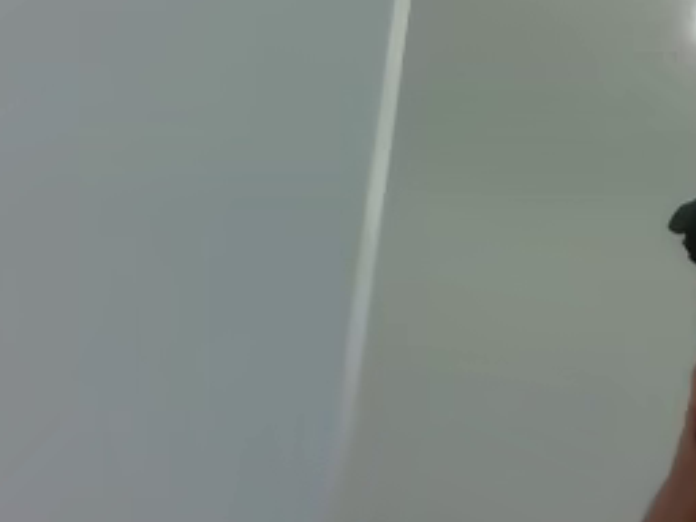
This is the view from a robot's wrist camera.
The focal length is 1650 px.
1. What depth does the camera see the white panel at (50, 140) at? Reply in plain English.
The distance between the camera and the white panel at (50, 140) comes out to 0.9 metres.
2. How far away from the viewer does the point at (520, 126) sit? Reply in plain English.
Seen from the camera, the point at (520, 126) lies at a depth of 2.1 metres.
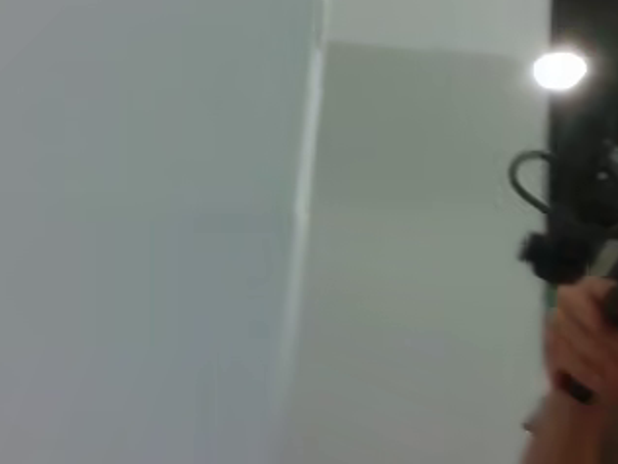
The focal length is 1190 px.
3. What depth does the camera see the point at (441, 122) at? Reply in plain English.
The distance between the camera and the point at (441, 122) comes out to 2.2 metres.
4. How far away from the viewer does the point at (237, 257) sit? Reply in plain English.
Seen from the camera, the point at (237, 257) lies at a depth of 0.9 metres.
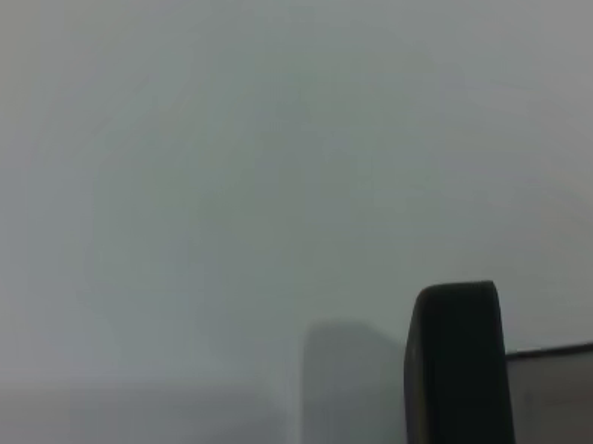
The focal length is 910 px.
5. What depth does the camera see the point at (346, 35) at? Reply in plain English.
The distance between the camera and the point at (346, 35) comes out to 0.3 metres.
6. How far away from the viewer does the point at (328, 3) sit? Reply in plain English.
Seen from the camera, the point at (328, 3) lies at a depth of 0.3 metres.
